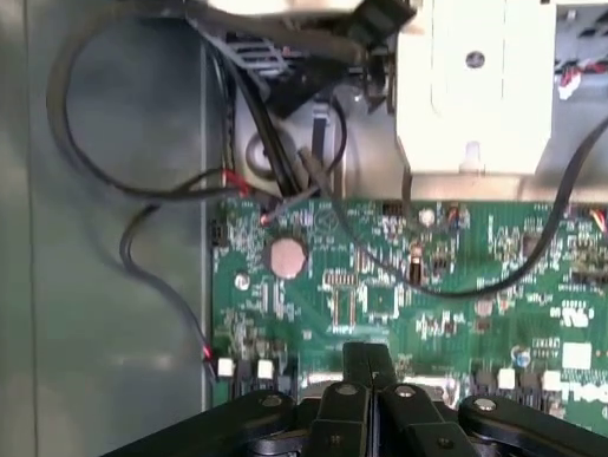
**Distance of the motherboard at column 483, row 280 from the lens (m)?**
0.228 m

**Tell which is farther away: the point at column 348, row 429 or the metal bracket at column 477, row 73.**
The metal bracket at column 477, row 73

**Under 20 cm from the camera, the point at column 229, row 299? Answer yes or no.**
No

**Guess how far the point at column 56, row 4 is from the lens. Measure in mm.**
134 mm

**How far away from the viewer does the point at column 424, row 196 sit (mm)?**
239 mm

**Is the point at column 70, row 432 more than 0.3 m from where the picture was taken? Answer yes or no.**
No

